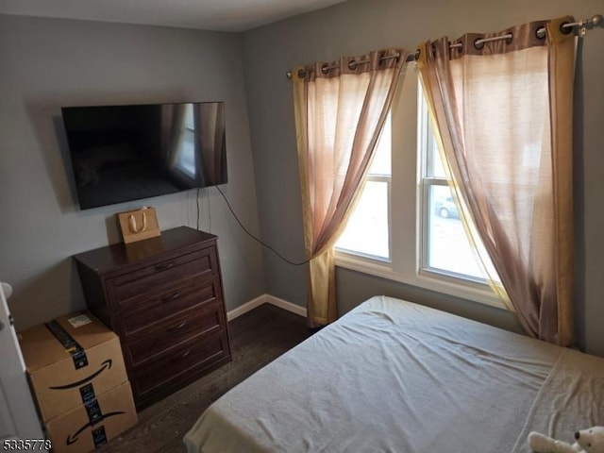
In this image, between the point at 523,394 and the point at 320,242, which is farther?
the point at 320,242

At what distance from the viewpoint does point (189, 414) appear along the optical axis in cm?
234

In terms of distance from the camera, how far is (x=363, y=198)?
2.79 metres

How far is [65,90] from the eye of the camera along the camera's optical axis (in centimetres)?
231

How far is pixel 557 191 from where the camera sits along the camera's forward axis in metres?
1.79

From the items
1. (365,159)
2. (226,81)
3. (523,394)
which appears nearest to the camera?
(523,394)

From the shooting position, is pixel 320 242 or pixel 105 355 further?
pixel 320 242

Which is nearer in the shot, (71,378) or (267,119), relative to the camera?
(71,378)

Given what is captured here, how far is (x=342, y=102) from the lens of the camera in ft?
8.13

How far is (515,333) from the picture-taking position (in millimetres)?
2088

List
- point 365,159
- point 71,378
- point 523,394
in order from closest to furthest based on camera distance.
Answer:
1. point 523,394
2. point 71,378
3. point 365,159

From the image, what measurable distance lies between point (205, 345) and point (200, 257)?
0.64m

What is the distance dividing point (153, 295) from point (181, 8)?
172 cm

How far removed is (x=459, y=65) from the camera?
1993mm

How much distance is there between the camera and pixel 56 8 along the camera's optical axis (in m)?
2.05

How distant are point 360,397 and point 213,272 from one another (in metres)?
1.38

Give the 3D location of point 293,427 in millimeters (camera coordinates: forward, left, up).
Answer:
(1527, 36, -798)

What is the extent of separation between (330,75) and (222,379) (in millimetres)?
2184

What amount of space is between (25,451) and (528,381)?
7.77ft

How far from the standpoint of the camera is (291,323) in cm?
329

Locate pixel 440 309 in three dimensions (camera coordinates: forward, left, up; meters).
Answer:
(2.46, -0.89, -0.53)

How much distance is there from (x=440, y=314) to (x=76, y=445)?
215 centimetres

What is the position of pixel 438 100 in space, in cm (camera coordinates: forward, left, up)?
(208, -74, 68)
